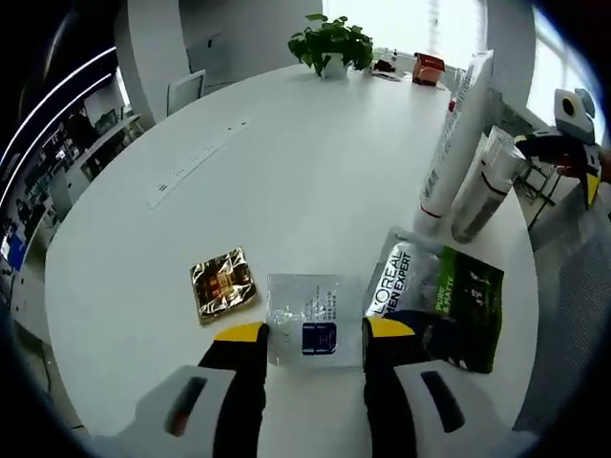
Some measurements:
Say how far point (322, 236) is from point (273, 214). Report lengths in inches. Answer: 2.4
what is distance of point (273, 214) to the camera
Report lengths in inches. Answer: 8.8
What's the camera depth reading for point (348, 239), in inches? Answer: 7.8
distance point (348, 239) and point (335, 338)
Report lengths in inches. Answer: 4.2
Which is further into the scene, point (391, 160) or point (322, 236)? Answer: point (391, 160)
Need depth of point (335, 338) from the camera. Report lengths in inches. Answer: 4.3
